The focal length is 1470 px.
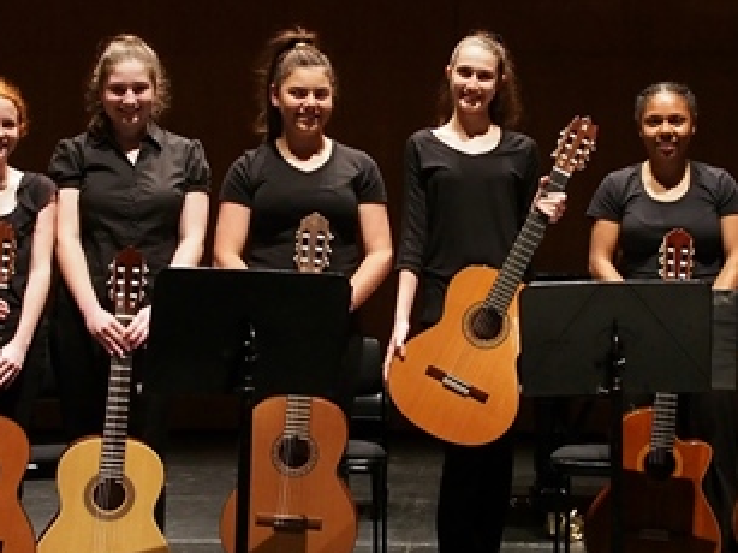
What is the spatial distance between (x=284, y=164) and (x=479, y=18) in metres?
4.96

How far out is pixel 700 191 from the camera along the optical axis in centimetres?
456

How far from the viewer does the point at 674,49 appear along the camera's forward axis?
29.9 feet

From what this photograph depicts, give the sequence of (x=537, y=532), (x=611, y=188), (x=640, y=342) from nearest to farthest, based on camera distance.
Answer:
(x=640, y=342)
(x=611, y=188)
(x=537, y=532)

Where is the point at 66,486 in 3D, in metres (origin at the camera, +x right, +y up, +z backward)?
(-0.86, -0.60, -4.26)

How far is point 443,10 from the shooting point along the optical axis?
9.28 metres

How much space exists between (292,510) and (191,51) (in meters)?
5.50

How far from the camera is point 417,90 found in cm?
928

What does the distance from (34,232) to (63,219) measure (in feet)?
0.31

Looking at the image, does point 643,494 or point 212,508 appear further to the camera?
point 212,508

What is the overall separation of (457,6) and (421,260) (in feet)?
16.4

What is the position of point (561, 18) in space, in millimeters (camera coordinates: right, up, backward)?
(1211, 1628, -9204)

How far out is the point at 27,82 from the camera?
31.0ft

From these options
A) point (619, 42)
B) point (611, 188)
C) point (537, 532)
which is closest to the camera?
point (611, 188)

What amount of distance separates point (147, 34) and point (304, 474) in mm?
5568

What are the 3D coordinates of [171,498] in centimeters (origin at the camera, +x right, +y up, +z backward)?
(-91, -103, -692)

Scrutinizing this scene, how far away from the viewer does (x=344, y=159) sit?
4.60 m

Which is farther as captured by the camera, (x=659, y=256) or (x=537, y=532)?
(x=537, y=532)

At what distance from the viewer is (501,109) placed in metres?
4.65

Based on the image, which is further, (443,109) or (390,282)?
(390,282)

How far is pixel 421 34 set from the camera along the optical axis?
9.29 m

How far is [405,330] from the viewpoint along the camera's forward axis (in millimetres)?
4414

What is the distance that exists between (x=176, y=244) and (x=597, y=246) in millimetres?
1313
